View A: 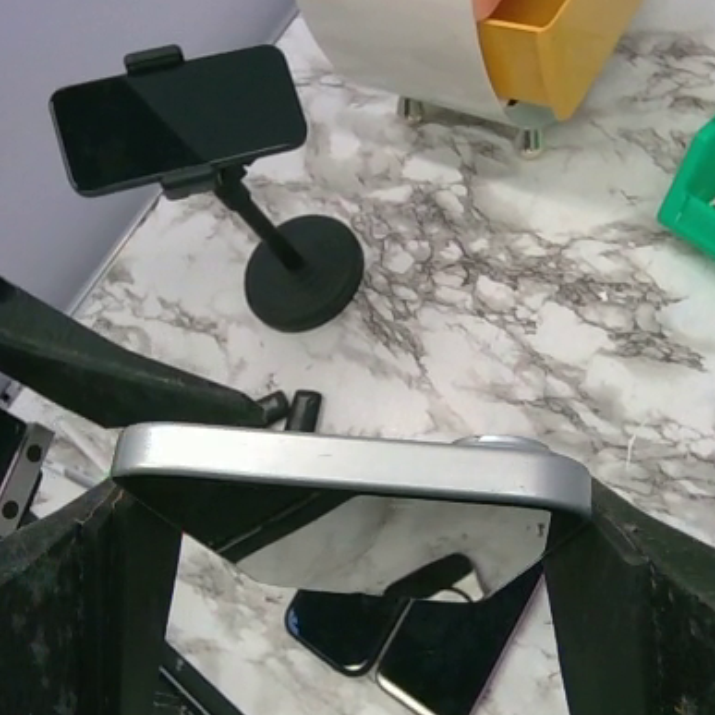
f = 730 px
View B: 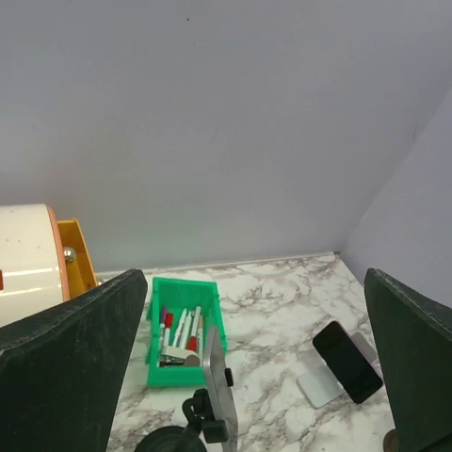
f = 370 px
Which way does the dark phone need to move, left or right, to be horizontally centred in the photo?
left
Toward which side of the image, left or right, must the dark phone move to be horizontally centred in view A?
right
